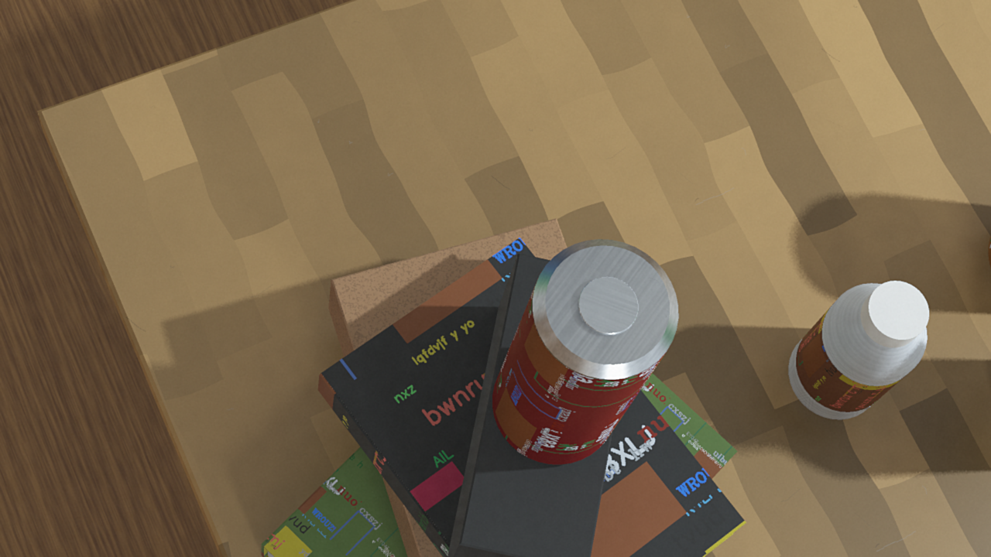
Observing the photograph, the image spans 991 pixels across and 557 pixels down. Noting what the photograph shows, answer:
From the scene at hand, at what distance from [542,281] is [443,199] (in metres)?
0.343

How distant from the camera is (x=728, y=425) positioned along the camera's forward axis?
0.963 metres

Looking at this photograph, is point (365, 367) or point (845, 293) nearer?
point (365, 367)

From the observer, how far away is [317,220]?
975mm

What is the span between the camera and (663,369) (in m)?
0.970

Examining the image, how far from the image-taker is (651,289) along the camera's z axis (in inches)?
25.68

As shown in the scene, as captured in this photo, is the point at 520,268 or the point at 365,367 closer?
the point at 520,268

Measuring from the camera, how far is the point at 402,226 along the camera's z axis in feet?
3.215

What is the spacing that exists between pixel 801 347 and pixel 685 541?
164 mm

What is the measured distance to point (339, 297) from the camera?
0.885 metres

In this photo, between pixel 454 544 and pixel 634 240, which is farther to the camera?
pixel 634 240

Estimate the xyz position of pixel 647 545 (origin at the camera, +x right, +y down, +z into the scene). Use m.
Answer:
(0.070, 0.122, 0.834)

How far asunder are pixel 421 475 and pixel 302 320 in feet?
0.511

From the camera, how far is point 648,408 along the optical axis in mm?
856

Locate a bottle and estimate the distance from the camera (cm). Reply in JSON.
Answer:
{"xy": [859, 349], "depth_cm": 89.4}

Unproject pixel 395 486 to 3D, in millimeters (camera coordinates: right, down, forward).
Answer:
(-47, 97, 847)

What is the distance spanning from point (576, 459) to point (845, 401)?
23.5 cm

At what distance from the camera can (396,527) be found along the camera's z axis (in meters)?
0.895
